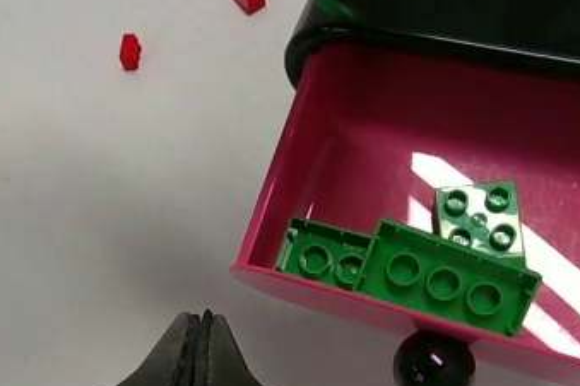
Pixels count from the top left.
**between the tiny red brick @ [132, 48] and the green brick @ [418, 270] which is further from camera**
tiny red brick

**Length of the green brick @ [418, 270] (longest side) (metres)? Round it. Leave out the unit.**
0.06

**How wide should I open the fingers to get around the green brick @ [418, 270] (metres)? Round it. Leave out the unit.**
0.03

